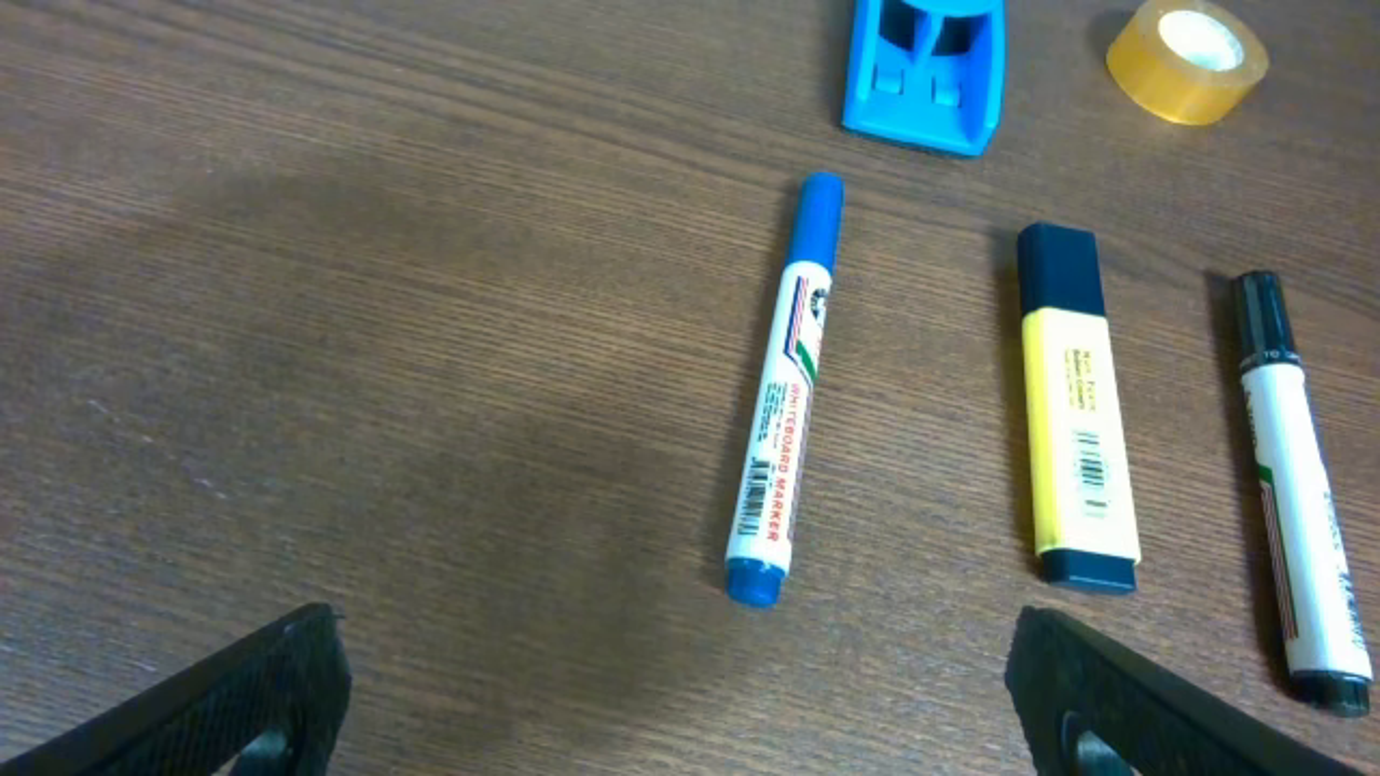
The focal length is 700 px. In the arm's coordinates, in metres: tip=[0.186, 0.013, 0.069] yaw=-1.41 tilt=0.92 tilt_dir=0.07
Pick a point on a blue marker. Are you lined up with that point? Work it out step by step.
Blue marker: at (783, 389)
Spot straight below the gripper: (642, 688)
Gap right in the image ≈ 0.035 m
Gap up in the image ≈ 0.074 m
Image right, in the arm's axes = (cos(yaw), sin(yaw)) = (cos(-1.41), sin(-1.41)) = (0.160, -0.987)
Image up, in the arm's axes = (-sin(yaw), cos(yaw)) = (0.987, 0.160)
Move = gap right × image right + gap up × image up = 0.035 × (0.160, -0.987) + 0.074 × (0.987, 0.160) = (0.079, -0.023) m
Target = tip + move = (0.186, 0.013) + (0.079, -0.023) = (0.265, -0.010) m
Length of the move = √(0.079² + (-0.023)²) = 0.082 m
Lined up (within 0.02 m)? 0.082 ≥ 0.02, so no
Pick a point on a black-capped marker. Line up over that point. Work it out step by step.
Black-capped marker: at (1290, 507)
Spot straight below the gripper: (642, 688)
Gap right in the image ≈ 0.181 m
Gap up in the image ≈ 0.049 m
Image right, in the arm's axes = (cos(yaw), sin(yaw)) = (cos(-1.41), sin(-1.41)) = (0.160, -0.987)
Image up, in the arm's axes = (-sin(yaw), cos(yaw)) = (0.987, 0.160)
Move = gap right × image right + gap up × image up = 0.181 × (0.160, -0.987) + 0.049 × (0.987, 0.160) = (0.077, -0.171) m
Target = tip + move = (0.186, 0.013) + (0.077, -0.171) = (0.263, -0.158) m
Length of the move = √(0.077² + (-0.171)²) = 0.188 m
Lined up before the move (within 0.02 m)? 0.188 ≥ 0.02, so no
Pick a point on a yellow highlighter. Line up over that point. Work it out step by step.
Yellow highlighter: at (1074, 410)
Spot straight below the gripper: (642, 688)
Gap right in the image ≈ 0.119 m
Gap up in the image ≈ 0.074 m
Image right, in the arm's axes = (cos(yaw), sin(yaw)) = (cos(-1.41), sin(-1.41)) = (0.160, -0.987)
Image up, in the arm's axes = (-sin(yaw), cos(yaw)) = (0.987, 0.160)
Move = gap right × image right + gap up × image up = 0.119 × (0.160, -0.987) + 0.074 × (0.987, 0.160) = (0.092, -0.106) m
Target = tip + move = (0.186, 0.013) + (0.092, -0.106) = (0.278, -0.093) m
Length of the move = √(0.092² + (-0.106)²) = 0.140 m
Lined up before the move (within 0.02 m)? 0.140 ≥ 0.02, so no
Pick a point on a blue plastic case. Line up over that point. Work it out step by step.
Blue plastic case: at (928, 65)
Spot straight below the gripper: (642, 688)
Gap right in the image ≈ 0.102 m
Gap up in the image ≈ 0.222 m
Image right, in the arm's axes = (cos(yaw), sin(yaw)) = (cos(-1.41), sin(-1.41)) = (0.160, -0.987)
Image up, in the arm's axes = (-sin(yaw), cos(yaw)) = (0.987, 0.160)
Move = gap right × image right + gap up × image up = 0.102 × (0.160, -0.987) + 0.222 × (0.987, 0.160) = (0.235, -0.065) m
Target = tip + move = (0.186, 0.013) + (0.235, -0.065) = (0.421, -0.052) m
Length of the move = √(0.235² + (-0.065)²) = 0.244 m
Lined up before the move (within 0.02 m)? 0.244 ≥ 0.02, so no
